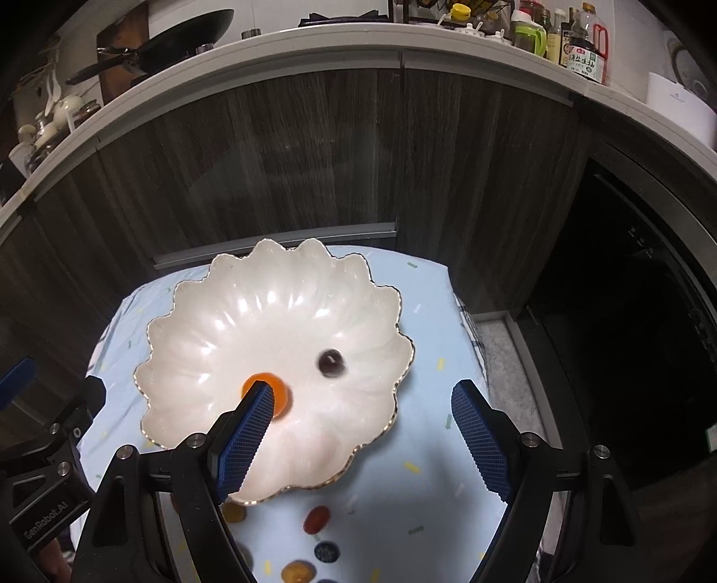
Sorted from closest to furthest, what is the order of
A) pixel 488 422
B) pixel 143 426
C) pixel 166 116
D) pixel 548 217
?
pixel 488 422 → pixel 143 426 → pixel 166 116 → pixel 548 217

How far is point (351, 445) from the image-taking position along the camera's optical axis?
20.4 cm

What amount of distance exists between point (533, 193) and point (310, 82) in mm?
502

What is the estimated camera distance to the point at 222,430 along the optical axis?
0.08 metres

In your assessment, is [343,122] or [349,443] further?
[343,122]

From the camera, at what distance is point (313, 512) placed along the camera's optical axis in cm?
19.0

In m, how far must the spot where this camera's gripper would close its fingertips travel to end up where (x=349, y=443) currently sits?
0.11

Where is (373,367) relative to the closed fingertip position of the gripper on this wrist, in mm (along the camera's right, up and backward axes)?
(10, -22, -141)

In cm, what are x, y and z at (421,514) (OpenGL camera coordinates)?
(5.3, -18.3, -19.2)

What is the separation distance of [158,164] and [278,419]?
49.8 cm

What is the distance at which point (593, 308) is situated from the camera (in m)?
0.45

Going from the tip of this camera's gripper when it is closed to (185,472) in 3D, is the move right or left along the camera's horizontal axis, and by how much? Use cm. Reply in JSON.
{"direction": "left", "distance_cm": 5.1}

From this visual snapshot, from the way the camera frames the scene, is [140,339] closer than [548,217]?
Yes

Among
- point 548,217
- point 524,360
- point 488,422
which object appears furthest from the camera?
point 524,360

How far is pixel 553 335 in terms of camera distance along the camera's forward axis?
601 mm

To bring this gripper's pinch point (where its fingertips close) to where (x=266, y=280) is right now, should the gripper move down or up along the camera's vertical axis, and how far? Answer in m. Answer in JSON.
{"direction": "up", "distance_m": 0.071}

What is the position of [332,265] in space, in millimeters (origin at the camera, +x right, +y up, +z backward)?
(-34, 50, -317)

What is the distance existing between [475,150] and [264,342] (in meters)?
0.48

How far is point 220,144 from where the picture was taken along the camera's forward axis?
36.9 cm

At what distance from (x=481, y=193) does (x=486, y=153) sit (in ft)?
0.30

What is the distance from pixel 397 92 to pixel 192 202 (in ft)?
1.41

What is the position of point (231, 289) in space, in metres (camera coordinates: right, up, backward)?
(-0.167, 0.024, -0.325)

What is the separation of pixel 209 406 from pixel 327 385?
0.14 metres

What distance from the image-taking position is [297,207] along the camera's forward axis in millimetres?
499

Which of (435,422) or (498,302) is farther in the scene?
(498,302)

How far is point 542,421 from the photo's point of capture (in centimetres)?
66.6

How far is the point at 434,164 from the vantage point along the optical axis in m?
0.45
